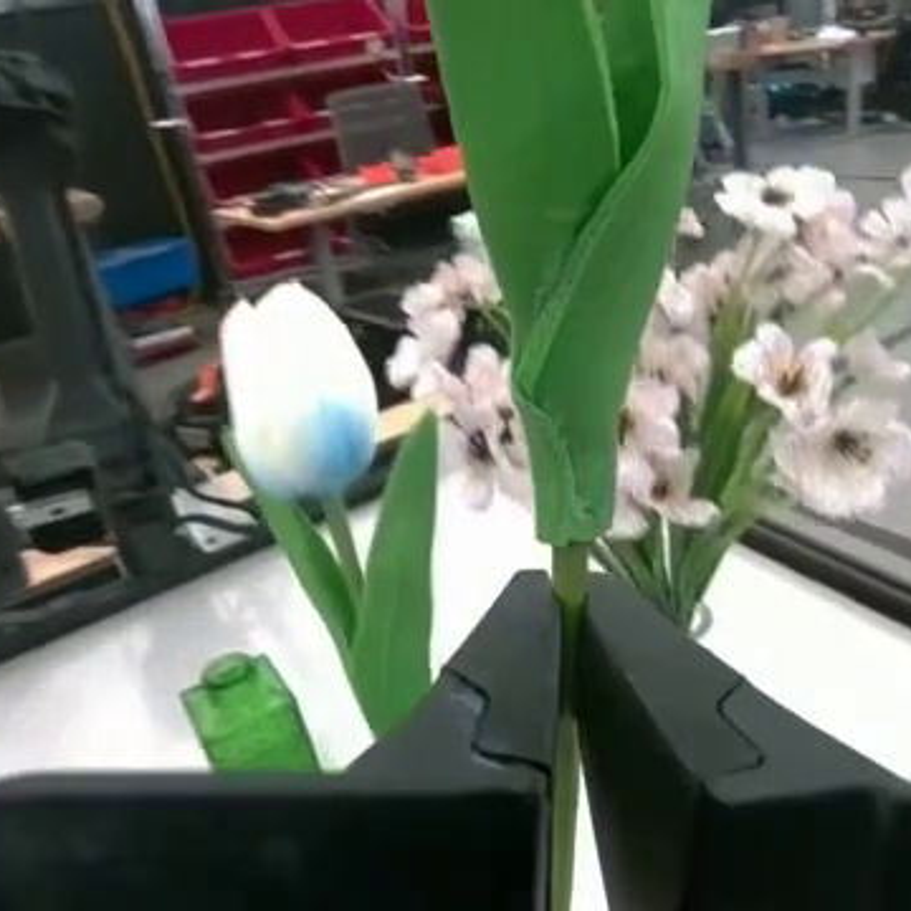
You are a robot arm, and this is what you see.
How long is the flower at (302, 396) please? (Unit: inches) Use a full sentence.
At its longest, the flower at (302, 396) measures roughly 1.9 inches.
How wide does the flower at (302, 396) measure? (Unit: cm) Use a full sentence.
The physical width of the flower at (302, 396) comes out to 3.2 centimeters.
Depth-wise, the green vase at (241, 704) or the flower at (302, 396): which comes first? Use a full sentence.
In the comparison between the green vase at (241, 704) and the flower at (302, 396), the closer to the camera is the flower.
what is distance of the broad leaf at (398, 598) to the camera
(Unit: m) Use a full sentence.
The z-distance from the camera to the broad leaf at (398, 598) is 0.175 meters.
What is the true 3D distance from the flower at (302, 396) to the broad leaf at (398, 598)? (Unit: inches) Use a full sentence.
The distance of the flower at (302, 396) from the broad leaf at (398, 598) is about 1.9 inches.
